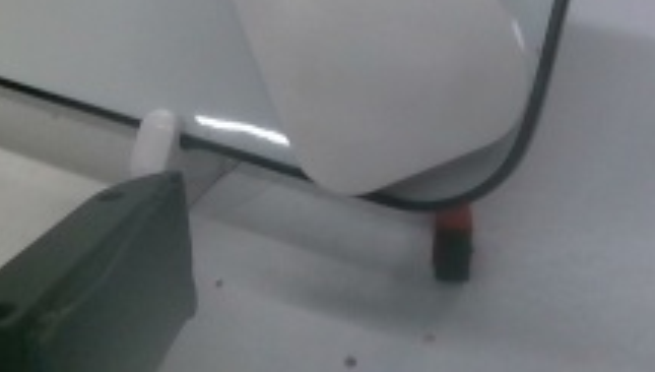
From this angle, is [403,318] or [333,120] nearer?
[333,120]

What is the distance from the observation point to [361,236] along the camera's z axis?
20.8cm

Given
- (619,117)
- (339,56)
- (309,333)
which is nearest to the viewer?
(339,56)

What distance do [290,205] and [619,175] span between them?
114mm

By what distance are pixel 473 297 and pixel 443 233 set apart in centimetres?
2.1

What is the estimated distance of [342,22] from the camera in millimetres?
157

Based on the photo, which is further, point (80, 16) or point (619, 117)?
point (619, 117)

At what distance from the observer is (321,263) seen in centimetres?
20.1

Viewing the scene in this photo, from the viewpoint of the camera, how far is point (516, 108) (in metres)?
0.147

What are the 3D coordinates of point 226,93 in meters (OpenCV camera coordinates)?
(-0.028, -0.027, 0.198)

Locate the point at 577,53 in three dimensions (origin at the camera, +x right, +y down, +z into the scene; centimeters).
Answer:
(10.9, -5.8, 27.6)

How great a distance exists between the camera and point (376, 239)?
206 millimetres

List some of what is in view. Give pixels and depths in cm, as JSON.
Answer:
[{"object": "eraser", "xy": [367, 4], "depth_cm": 15.5}]

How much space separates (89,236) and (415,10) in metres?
0.098

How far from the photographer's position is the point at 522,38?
0.164 m

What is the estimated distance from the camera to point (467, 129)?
0.495 ft

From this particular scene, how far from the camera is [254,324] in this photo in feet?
0.616

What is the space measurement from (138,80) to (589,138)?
15.7 cm
